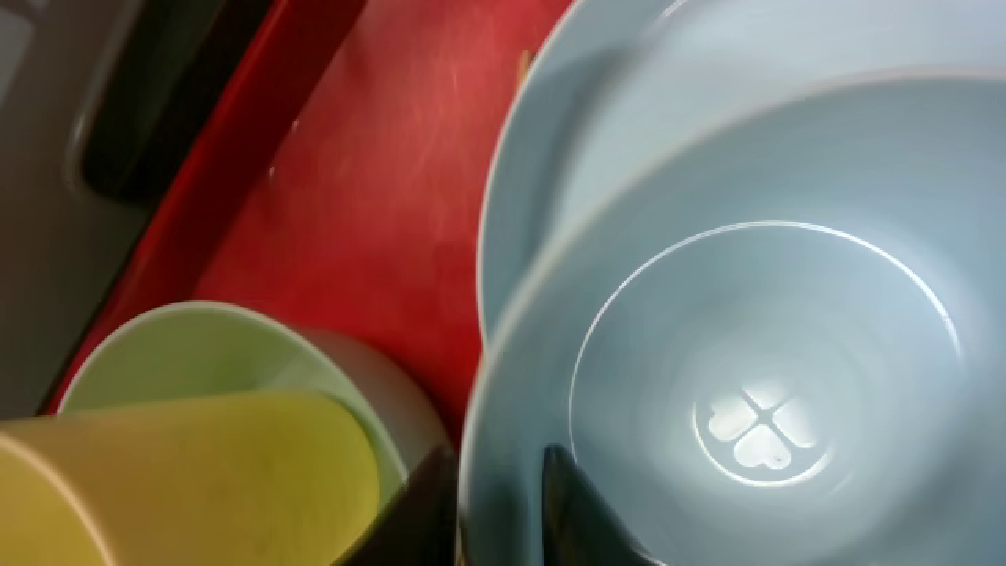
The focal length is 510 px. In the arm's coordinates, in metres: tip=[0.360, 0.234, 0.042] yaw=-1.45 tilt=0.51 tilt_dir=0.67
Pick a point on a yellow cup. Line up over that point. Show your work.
Yellow cup: pixel (222, 480)
Spot straight below the gripper: (497, 469)
Offset right in the picture ≈ -0.050 m
Offset up in the picture ≈ -0.003 m
Picture right, in the arm's axes = (cos(yaw), sin(yaw)) = (cos(-1.45), sin(-1.45)) = (0.121, -0.993)
Picture up, in the arm's axes = (-sin(yaw), cos(yaw)) = (0.993, 0.121)
Move = offset right × picture right + offset up × picture up = -0.050 × (0.121, -0.993) + (-0.003) × (0.993, 0.121) = (-0.009, 0.049) m
New position = tip + move = (0.360, 0.234) + (-0.009, 0.049) = (0.351, 0.283) m
Distance to move = √((-0.009)² + 0.049²) = 0.050 m
Lined up before moving (within 0.02 m)? 0.050 ≥ 0.02, so no
